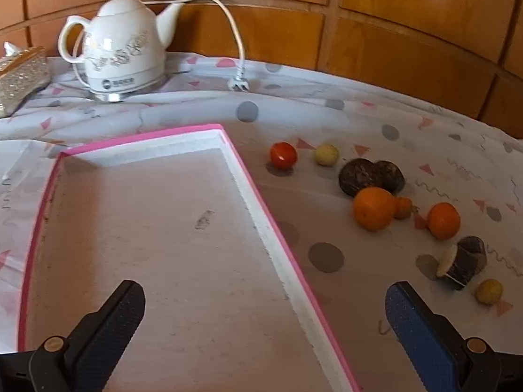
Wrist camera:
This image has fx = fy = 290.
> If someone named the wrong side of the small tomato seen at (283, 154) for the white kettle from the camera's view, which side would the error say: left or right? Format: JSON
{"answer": "right"}
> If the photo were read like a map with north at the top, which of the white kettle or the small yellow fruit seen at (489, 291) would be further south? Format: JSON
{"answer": "the small yellow fruit"}
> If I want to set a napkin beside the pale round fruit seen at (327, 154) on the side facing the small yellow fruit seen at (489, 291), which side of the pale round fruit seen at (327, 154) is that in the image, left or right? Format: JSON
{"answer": "right"}
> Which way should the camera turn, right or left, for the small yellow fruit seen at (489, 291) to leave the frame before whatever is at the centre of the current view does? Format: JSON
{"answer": "left"}
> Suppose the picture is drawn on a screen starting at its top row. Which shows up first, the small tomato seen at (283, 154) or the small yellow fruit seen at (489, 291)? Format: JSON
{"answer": "the small tomato"}
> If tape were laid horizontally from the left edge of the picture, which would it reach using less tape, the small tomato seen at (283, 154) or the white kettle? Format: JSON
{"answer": "the white kettle"}
